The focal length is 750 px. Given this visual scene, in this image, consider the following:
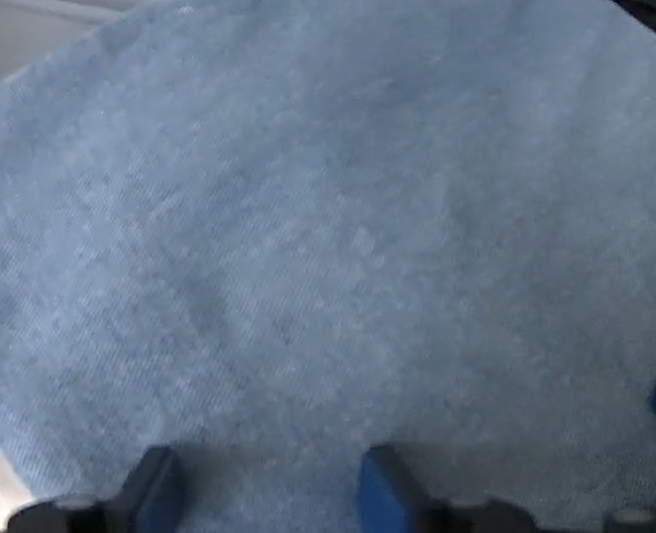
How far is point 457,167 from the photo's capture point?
19.0cm

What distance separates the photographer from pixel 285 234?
0.17m

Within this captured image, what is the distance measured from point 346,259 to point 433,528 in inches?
3.08

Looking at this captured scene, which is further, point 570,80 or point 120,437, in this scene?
point 570,80

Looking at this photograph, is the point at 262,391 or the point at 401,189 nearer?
the point at 262,391

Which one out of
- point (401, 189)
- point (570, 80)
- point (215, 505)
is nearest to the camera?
point (215, 505)

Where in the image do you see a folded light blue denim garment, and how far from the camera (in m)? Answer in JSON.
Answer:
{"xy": [373, 212], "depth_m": 0.179}

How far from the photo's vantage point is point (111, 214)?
0.17 m

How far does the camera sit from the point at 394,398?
157 millimetres

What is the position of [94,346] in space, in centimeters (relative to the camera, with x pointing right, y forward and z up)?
(-5.0, 15.4, -1.7)

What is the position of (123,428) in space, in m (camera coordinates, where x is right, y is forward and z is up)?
(-0.041, 0.145, -0.033)

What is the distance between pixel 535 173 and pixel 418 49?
0.05 meters

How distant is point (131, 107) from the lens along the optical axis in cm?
18.8

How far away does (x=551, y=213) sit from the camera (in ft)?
0.62

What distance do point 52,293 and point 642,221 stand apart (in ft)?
0.50

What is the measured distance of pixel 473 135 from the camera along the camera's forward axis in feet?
0.65

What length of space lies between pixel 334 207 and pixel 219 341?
0.04 meters

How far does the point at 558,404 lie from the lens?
161 millimetres
